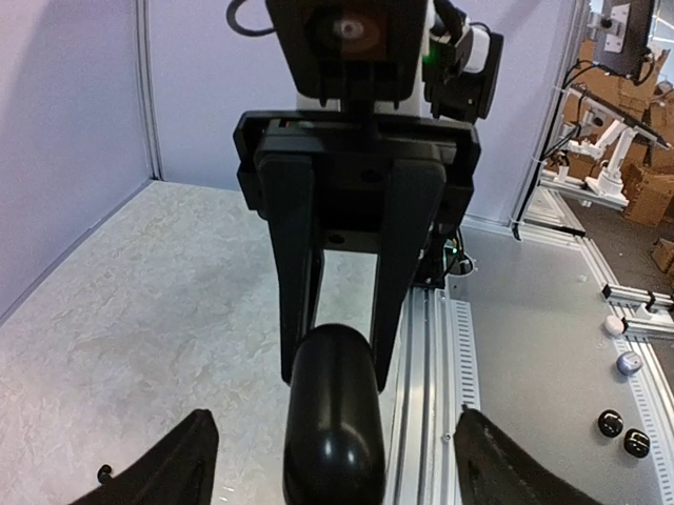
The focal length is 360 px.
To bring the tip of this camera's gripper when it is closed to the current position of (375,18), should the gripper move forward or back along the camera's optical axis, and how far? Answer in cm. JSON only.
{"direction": "back", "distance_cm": 2.1}

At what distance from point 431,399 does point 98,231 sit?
770 millimetres

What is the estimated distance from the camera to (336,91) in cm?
9.8

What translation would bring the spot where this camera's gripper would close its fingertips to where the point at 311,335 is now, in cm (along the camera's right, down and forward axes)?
(-0.7, -2.7, 1.0)

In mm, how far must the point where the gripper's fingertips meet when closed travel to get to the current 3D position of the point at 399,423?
397

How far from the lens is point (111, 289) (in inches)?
22.68

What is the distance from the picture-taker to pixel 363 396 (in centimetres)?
8.3

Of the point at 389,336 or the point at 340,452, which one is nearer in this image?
the point at 340,452

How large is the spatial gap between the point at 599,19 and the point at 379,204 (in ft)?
2.664

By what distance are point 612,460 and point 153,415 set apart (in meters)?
0.675

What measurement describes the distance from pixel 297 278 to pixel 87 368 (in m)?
0.515

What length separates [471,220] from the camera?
2.860 ft

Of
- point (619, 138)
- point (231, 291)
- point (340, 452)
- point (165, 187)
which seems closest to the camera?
point (340, 452)

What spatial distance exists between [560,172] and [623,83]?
8.438ft

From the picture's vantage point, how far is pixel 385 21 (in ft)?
0.237

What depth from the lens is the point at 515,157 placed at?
76.7cm

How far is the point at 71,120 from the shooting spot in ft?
1.975

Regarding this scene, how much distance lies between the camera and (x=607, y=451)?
0.376 meters

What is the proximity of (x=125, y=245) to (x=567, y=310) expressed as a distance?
94.1cm

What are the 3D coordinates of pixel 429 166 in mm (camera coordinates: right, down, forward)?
(33, -28, 120)

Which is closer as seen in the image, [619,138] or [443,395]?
[443,395]

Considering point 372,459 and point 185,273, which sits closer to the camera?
point 372,459

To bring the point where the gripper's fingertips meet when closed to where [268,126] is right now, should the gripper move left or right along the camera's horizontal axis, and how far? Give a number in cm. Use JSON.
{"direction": "left", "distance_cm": 2.7}

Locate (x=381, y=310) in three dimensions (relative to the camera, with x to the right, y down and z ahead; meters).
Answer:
(0.016, 0.021, 0.116)

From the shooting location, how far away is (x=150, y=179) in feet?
3.160

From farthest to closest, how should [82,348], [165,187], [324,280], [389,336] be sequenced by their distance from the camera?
[165,187], [324,280], [82,348], [389,336]

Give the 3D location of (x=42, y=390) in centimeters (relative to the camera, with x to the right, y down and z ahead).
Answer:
(-44.1, 21.8, 38.8)
